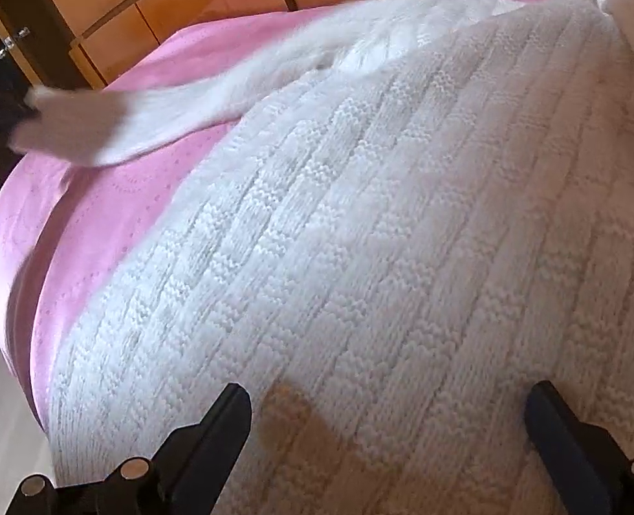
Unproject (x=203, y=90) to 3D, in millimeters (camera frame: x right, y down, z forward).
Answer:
(-107, -150, 328)

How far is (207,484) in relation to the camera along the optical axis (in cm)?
7.8

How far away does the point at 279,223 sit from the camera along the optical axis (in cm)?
16.4

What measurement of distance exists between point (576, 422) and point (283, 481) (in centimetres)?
8.1

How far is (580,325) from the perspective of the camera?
92mm

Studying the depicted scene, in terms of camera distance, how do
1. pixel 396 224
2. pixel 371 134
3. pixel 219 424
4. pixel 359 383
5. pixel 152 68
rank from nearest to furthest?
pixel 219 424 < pixel 359 383 < pixel 396 224 < pixel 371 134 < pixel 152 68

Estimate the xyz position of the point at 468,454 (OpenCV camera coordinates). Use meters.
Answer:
(0.038, 0.051, 0.088)

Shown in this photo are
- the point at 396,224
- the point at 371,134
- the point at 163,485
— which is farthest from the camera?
the point at 371,134

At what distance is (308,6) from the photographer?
51.2 centimetres

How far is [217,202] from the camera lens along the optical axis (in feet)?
0.62

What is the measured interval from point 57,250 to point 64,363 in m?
0.18

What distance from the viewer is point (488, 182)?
131 mm

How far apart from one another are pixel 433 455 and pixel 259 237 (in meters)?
0.11

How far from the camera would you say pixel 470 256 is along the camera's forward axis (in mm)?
118

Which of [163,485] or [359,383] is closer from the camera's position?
[163,485]

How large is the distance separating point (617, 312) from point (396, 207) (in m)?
0.08

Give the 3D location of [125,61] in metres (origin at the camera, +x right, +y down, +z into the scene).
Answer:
(-0.480, -0.469, 0.797)

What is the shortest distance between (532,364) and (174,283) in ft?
0.47

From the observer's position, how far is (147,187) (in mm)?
289

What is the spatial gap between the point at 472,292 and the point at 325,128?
0.12 m

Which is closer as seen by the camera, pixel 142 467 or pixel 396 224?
pixel 142 467

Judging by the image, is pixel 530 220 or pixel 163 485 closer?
pixel 163 485

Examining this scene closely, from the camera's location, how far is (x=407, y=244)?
0.428 feet
